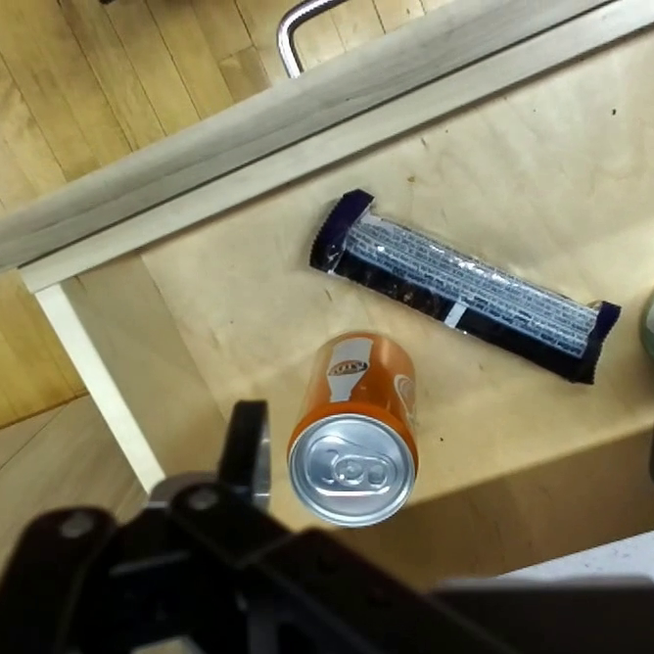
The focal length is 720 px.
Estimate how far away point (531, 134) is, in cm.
34.8
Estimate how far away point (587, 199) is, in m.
0.355
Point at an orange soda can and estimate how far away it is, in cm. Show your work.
Pixel: (353, 443)
Endpoints: (295, 429), (412, 429)
Apparent span = 412 − 295 = 117 px
True span ≈ 4.9 cm
Distance = focal length × true span ÷ apparent span = 720 × 4.9 ÷ 117 = 30.2 cm
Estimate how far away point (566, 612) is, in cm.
9.3
